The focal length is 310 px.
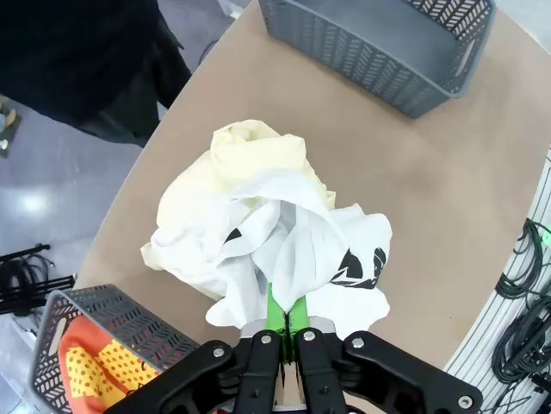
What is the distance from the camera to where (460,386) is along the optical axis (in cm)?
7.1

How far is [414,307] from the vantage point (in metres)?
0.417

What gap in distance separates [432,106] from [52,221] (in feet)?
5.677

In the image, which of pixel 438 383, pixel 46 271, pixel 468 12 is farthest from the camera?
pixel 46 271

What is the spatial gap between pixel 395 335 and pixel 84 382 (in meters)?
0.429

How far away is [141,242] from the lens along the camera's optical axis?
0.443m

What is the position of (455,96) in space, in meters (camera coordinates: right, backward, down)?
(0.208, -0.298, -0.127)

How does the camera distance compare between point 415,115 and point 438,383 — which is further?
point 415,115

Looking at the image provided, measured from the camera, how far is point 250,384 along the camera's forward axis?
0.269 feet

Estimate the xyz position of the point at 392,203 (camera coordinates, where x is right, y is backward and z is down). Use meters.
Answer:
(0.169, -0.424, -0.006)

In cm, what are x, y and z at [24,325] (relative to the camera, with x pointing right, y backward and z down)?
(-150.2, -134.3, 71.0)

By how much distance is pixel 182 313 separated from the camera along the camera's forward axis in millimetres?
435

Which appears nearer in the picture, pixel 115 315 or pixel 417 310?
pixel 115 315

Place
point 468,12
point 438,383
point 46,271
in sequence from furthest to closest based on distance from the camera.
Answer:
point 46,271
point 468,12
point 438,383

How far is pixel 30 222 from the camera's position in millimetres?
1383

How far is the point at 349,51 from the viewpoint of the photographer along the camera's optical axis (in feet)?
1.155

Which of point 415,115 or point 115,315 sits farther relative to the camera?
point 415,115

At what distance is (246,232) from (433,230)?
367 mm

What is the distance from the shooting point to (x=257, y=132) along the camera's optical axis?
16.02 inches

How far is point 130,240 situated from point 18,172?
64.44 inches

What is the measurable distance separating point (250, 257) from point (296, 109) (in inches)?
12.81

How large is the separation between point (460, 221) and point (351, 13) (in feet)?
1.229

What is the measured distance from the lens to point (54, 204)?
1373 mm
